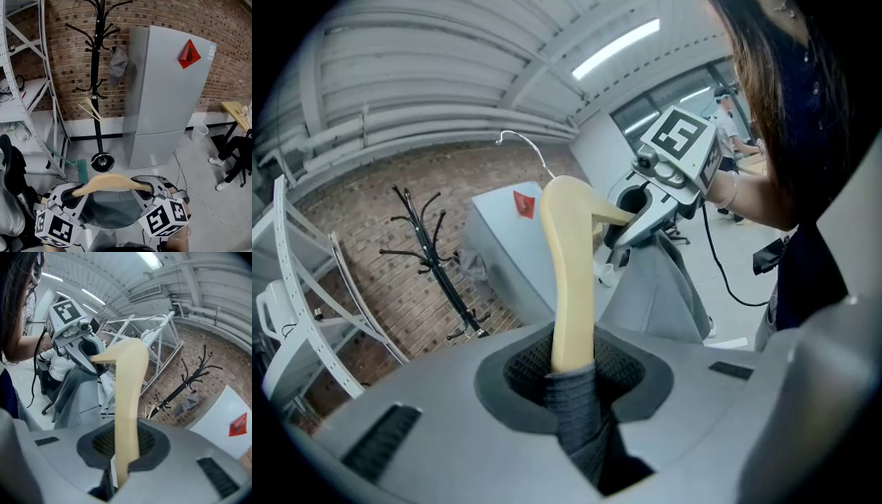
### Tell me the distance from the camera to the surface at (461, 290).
approx. 964 mm

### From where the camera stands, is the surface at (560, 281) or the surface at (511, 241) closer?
the surface at (560, 281)

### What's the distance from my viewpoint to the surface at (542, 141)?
approx. 2338 mm

